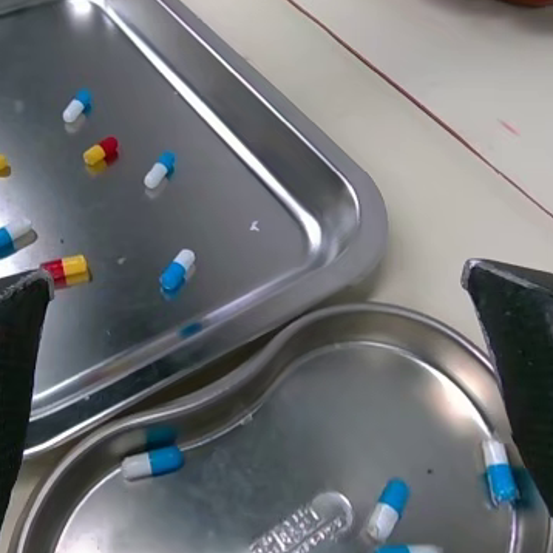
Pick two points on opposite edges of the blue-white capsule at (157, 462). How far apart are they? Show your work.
Real size ~ 2.0 cm
Edges: (123, 471), (183, 456)
Size in the image = sqrt((183 - 123)**2 + (471 - 456)**2) = 62 px
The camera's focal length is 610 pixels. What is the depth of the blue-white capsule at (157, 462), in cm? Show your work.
Distance from the camera = focal length * real size / size in the image = 610 * 2.0 / 62 = 19.7 cm
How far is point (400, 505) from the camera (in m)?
0.196
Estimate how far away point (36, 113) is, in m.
0.321
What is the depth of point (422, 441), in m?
0.209
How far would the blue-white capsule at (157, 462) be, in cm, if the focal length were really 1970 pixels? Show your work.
Distance from the camera = focal length * real size / size in the image = 1970 * 2.0 / 62 = 63.5 cm
